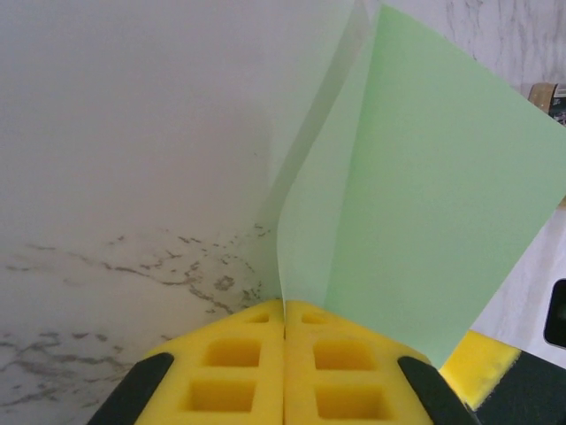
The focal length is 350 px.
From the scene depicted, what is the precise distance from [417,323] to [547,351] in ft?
2.020

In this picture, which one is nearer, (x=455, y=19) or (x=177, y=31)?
(x=177, y=31)

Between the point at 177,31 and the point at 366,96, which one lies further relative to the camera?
the point at 366,96

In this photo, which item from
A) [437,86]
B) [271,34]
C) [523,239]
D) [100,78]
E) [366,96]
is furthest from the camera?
[523,239]

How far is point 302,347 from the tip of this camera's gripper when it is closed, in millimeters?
29

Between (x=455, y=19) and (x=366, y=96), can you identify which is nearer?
(x=366, y=96)

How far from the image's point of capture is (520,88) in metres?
0.267

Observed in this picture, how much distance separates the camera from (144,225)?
0.234ft

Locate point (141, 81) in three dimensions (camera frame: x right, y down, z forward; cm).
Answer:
(-2.7, -2.5, 6.5)

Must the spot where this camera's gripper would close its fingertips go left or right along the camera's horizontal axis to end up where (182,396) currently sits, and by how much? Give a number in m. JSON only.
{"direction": "left", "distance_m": 0.017}

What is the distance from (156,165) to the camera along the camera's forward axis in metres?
0.071

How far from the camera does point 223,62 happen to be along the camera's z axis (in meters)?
0.077

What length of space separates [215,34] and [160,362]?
0.219ft

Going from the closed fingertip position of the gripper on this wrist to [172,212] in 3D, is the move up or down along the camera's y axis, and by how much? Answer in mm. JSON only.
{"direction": "up", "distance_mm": 29}

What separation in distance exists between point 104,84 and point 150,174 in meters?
0.018

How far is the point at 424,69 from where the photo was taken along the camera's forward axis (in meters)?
0.139

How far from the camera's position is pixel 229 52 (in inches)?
3.05

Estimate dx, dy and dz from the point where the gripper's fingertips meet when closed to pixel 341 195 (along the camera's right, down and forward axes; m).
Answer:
(0.020, -0.035, 0.025)

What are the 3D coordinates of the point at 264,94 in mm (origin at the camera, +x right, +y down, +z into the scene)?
(-4, -29, 87)

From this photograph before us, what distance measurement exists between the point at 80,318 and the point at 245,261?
4.1 centimetres

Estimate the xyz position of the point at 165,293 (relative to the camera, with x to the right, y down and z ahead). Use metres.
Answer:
(-0.026, 0.019, 0.078)

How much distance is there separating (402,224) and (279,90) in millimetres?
84

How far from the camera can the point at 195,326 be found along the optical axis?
3.37 inches

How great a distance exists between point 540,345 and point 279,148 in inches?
28.41

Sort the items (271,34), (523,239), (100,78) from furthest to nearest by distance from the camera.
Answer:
1. (523,239)
2. (271,34)
3. (100,78)

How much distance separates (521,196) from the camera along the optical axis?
6.90 inches

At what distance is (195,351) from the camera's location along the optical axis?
6.5 centimetres
